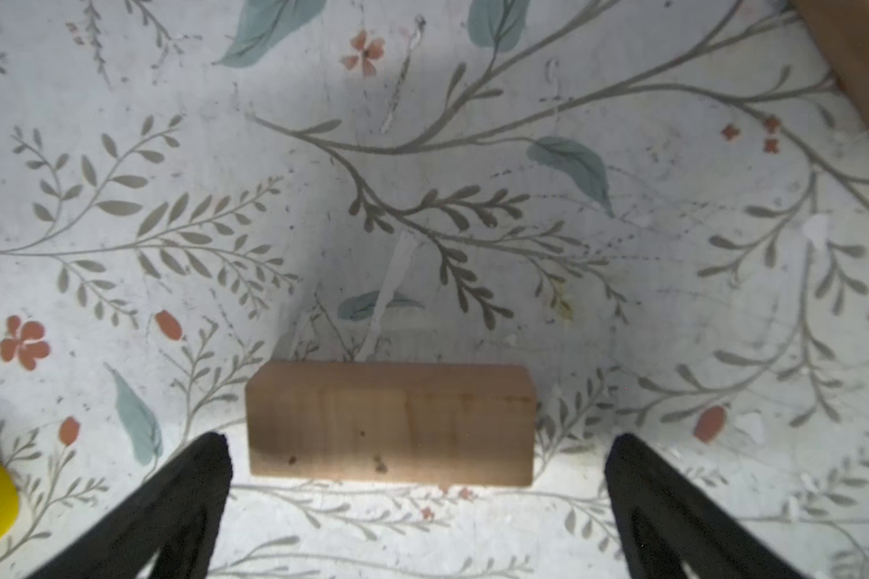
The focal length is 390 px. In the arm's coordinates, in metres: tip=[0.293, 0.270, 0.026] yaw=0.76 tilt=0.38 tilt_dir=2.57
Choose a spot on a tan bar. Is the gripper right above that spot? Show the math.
Tan bar: at (392, 422)
Going straight down, the gripper lands at: (418, 438)
Error right in the picture ≈ -0.006 m
Error up in the picture ≈ 0.005 m
Picture right, in the arm's axes = (cos(yaw), sin(yaw)) = (cos(0.76), sin(0.76)) = (0.725, 0.689)
Picture up, in the arm's axes = (-sin(yaw), cos(yaw)) = (-0.689, 0.725)
Move = error right * picture right + error up * picture up = -0.006 * (0.725, 0.689) + 0.005 * (-0.689, 0.725) = (-0.008, -0.001) m
Target = tip + move = (0.293, 0.270) + (-0.008, -0.001) = (0.285, 0.269) m
Distance to move = sqrt((-0.008)^2 + (-0.001)^2) = 0.008 m
Lined up (within 0.02 m)? 0.008 < 0.02, so yes
